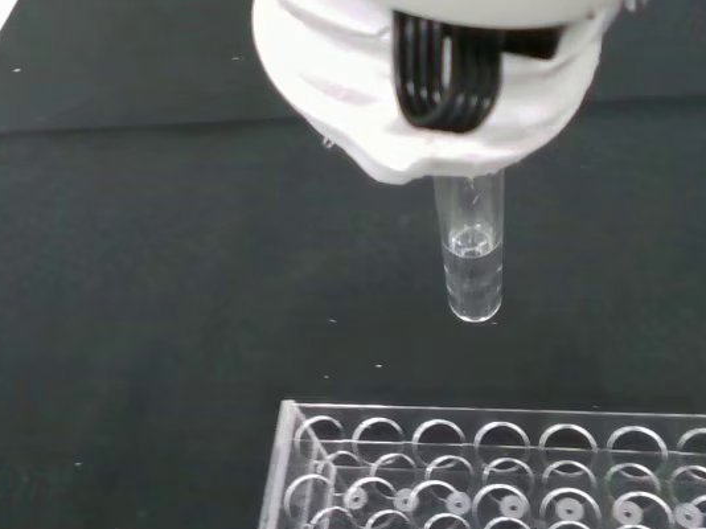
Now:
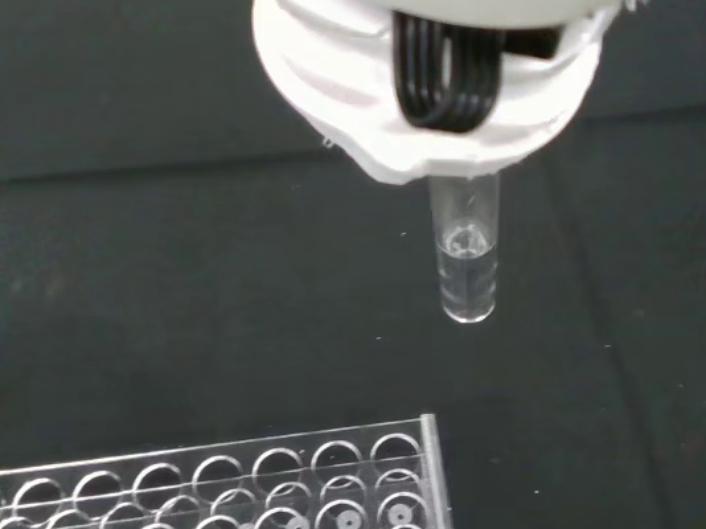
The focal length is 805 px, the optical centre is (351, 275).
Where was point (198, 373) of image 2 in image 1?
[612, 346]
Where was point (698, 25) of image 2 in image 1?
out of view
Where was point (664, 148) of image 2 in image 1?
out of view
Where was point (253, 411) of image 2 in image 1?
[680, 397]
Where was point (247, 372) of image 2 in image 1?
[670, 352]
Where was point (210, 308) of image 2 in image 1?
[619, 278]
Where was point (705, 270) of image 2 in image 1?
out of view
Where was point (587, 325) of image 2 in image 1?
out of view
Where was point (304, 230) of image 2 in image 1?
out of view
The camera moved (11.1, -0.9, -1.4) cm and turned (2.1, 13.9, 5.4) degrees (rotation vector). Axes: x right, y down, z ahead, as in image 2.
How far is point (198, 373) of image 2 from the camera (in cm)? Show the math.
Match in image 1: (612, 346)
Lens distortion: small
Without the rotation = (612, 346) rotated by (-2.1, -13.9, -5.4) degrees = (415, 357)
Shift in x = 415 − 198 = 217 px
Pixels from centre = 415 − 351 = 64 px
Depth = (focal length × move right − pixels from centre × move ahead) ÷ shift = (805 × 11.1 − 64 × (-1.4)) ÷ 217 = (8935.5 − (-89.6)) ÷ 217 = 9025.1 ÷ 217 = 41.6 cm
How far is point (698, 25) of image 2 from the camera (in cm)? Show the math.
Match in image 1: out of view, so can't triangulate
Estimated depth ≈ 57.0 cm
